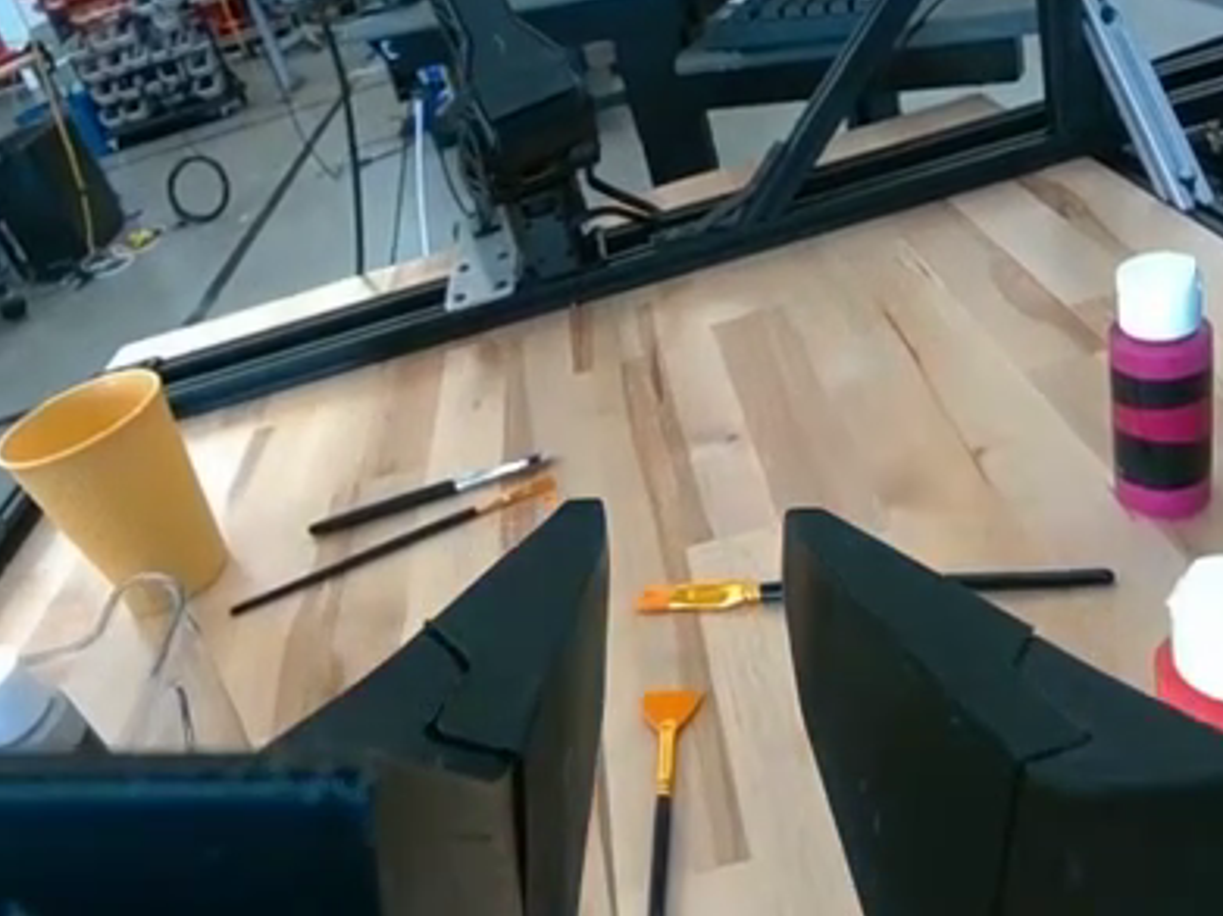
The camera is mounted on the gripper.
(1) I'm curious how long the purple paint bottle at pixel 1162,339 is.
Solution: around 0.107 m
